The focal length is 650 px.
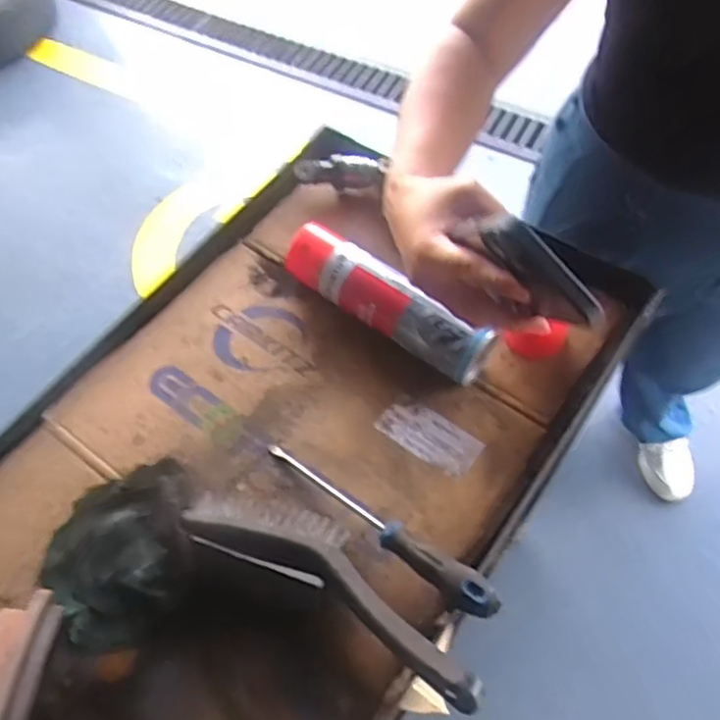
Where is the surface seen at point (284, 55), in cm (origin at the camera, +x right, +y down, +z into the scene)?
(-26.2, -106.5, 226.7)

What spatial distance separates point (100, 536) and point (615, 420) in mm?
1157

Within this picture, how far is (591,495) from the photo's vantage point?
1.465 m

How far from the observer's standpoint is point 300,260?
70.0 centimetres

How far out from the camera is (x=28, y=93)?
228.3 cm

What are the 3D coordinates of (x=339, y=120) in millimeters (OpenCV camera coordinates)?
(-63, -749, 2026)

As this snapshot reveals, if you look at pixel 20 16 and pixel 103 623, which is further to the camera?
pixel 20 16

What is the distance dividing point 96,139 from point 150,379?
1.782 meters

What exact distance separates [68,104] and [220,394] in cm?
202.5

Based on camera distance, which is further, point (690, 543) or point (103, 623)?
point (690, 543)

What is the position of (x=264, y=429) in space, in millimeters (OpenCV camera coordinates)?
(-97, 70, 660)

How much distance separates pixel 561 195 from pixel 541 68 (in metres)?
1.389

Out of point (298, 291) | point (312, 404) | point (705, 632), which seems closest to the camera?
point (312, 404)

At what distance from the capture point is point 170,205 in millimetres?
1920

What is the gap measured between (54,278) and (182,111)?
74.0cm

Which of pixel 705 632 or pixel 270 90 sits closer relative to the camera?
pixel 705 632

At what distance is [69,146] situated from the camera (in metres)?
2.134

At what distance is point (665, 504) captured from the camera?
1.407m

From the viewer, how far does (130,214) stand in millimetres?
1925

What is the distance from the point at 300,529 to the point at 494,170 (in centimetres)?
172.9

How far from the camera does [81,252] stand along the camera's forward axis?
1874 mm

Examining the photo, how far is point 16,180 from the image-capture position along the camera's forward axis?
202.6 centimetres

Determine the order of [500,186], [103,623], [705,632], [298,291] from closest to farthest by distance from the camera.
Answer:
[103,623] < [298,291] < [705,632] < [500,186]
